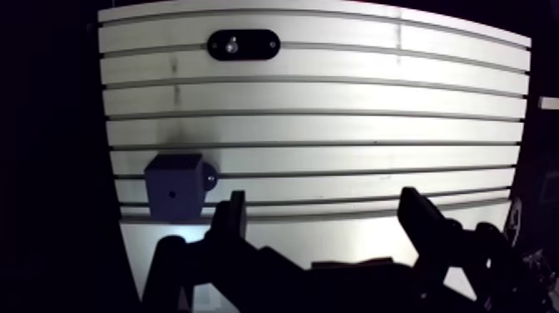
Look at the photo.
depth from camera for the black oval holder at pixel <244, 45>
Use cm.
around 43.1 centimetres
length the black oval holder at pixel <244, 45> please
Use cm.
around 10.5 centimetres
